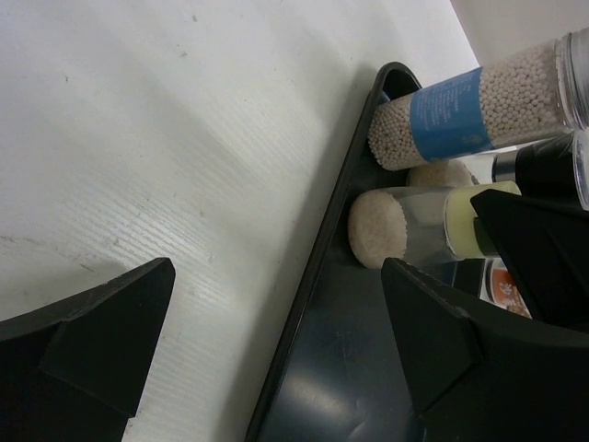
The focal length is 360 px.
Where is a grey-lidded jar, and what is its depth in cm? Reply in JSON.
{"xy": [528, 97], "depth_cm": 21.4}
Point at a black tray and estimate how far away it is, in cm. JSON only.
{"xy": [334, 386], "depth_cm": 25.3}
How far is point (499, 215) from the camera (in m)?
0.18
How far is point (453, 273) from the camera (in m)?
0.40
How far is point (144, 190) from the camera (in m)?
0.17
